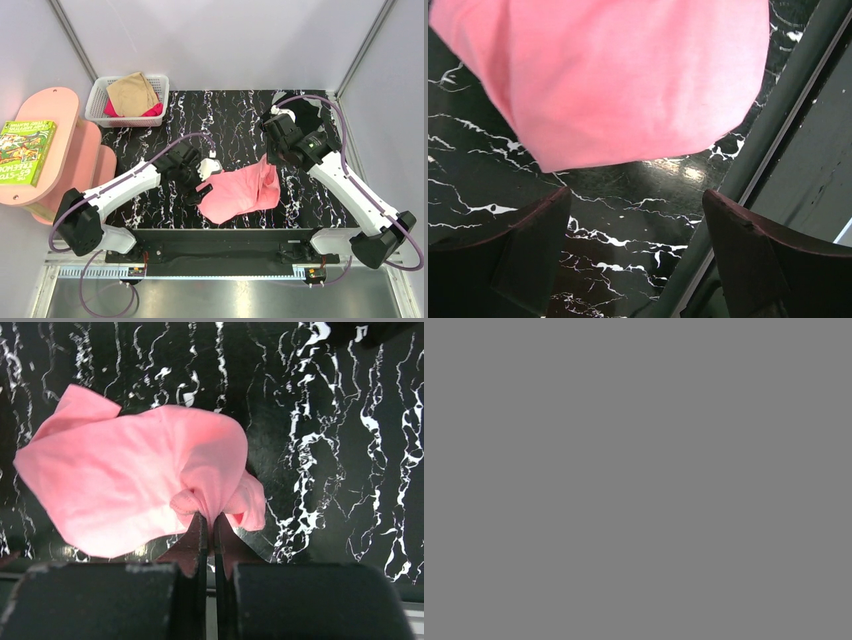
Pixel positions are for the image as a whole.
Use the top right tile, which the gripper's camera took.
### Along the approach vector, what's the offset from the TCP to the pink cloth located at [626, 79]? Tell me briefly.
Something like 3.1 inches.

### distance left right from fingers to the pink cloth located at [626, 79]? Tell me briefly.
0.3 inches left, approximately.

